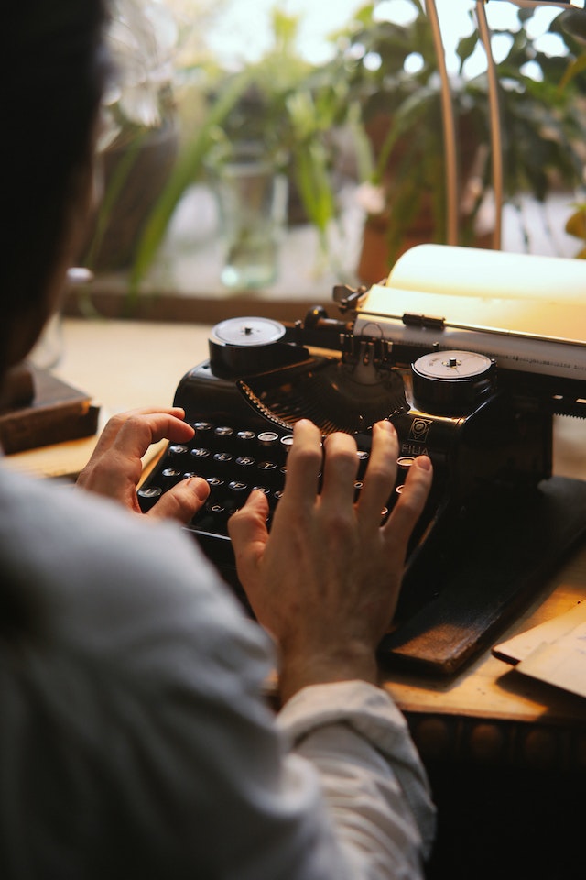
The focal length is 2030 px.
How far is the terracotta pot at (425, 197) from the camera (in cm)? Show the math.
Edge pixels: (379, 110), (379, 280)
Physical span ≈ 18.0 cm
Apparent span = 280 − 110 = 170 px
Distance from the camera = focal length × physical span ÷ apparent span = 2030 × 18.0 ÷ 170 = 214.9 cm
